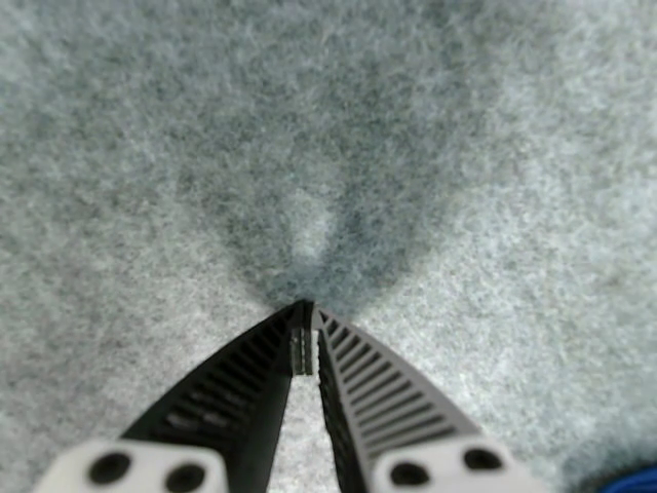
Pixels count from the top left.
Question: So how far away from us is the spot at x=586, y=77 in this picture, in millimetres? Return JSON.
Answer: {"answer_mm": 103}

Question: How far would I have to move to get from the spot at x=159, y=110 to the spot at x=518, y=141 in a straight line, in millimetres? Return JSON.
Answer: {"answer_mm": 82}

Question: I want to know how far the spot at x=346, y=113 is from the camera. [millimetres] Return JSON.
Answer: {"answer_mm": 105}

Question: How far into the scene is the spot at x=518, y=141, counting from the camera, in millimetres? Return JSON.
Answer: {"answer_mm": 108}

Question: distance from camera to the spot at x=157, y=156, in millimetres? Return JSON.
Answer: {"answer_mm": 109}

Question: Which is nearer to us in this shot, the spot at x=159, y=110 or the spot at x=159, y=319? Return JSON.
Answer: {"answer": "spot at x=159, y=110"}

